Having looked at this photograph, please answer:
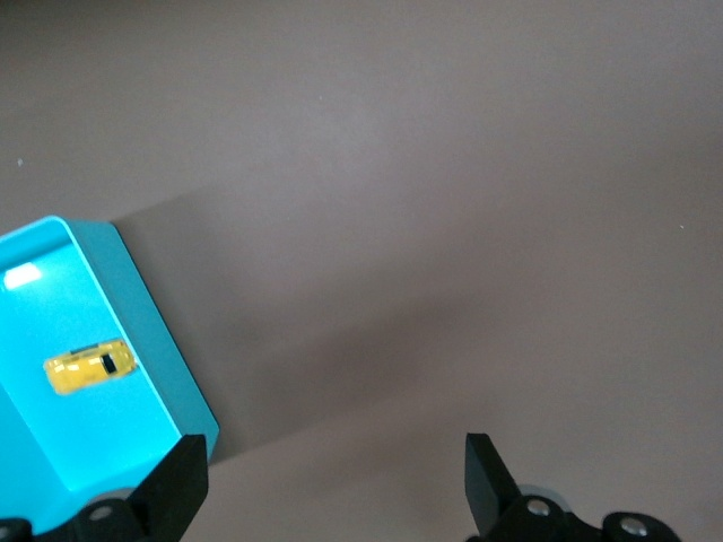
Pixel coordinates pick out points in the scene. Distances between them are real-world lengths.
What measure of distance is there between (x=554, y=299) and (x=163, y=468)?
0.528 m

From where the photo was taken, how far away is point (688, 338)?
1.891ft

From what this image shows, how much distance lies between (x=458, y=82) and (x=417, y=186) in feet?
0.415

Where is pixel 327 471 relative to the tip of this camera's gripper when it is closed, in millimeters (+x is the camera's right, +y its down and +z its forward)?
(-41, 203, 426)

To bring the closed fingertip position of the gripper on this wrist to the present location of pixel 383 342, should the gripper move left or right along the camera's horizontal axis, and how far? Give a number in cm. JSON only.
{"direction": "right", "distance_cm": 3.4}

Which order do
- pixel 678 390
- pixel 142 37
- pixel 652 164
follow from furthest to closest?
1. pixel 678 390
2. pixel 652 164
3. pixel 142 37

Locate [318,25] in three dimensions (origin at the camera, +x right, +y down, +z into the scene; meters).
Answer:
(-0.052, -0.280, 0.486)

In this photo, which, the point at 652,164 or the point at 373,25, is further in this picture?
the point at 652,164

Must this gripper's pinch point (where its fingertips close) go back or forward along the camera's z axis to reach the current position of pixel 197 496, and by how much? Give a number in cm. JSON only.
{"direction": "back", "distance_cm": 2.1}

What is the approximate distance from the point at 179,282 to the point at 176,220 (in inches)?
2.99

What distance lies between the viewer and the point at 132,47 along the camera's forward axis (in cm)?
48.2

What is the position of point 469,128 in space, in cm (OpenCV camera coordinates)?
(12.3, -17.4, 51.4)

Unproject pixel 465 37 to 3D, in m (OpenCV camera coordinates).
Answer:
(0.115, -0.271, 0.495)

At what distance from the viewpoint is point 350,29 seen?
488 mm

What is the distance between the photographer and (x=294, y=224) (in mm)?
527

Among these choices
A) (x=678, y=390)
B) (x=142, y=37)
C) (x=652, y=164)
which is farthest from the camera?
(x=678, y=390)

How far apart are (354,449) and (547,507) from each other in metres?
0.520

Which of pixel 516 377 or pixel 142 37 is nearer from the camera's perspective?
pixel 142 37

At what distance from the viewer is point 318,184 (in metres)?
0.519

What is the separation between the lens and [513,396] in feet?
1.909

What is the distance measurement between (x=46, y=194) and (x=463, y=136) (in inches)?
19.45

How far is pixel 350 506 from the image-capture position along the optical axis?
602 mm

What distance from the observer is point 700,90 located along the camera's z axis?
0.517 metres

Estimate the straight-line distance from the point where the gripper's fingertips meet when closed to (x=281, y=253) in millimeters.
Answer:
390

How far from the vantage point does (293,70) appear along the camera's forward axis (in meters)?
0.494

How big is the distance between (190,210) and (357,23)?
11.34 inches

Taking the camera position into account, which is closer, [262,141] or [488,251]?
[262,141]
